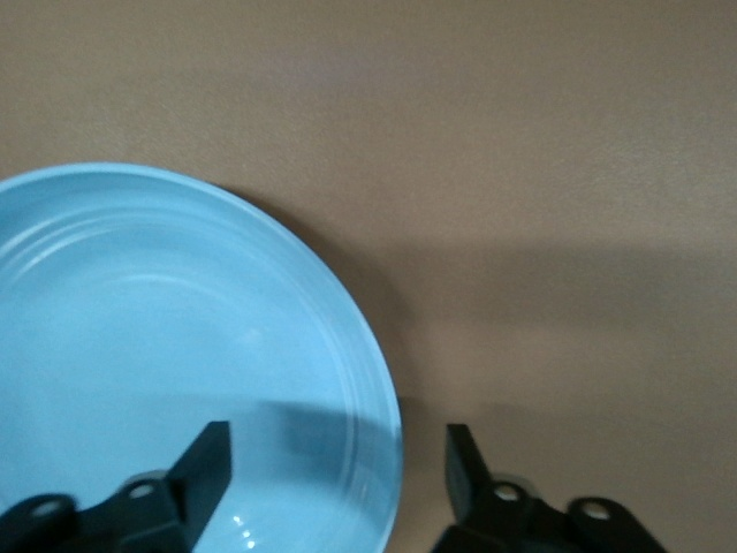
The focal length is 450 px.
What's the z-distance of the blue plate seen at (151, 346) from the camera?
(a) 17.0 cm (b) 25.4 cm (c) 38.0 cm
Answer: (a)
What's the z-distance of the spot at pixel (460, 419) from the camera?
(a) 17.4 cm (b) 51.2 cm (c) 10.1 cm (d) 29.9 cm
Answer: (a)
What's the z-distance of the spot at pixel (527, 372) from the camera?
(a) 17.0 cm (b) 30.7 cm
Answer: (a)
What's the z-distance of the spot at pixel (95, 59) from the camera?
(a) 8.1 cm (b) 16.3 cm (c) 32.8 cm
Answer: (b)
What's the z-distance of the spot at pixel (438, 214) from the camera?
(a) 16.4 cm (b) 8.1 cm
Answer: (a)
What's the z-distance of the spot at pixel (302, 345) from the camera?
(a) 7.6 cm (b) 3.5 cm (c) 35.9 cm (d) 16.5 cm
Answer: (d)
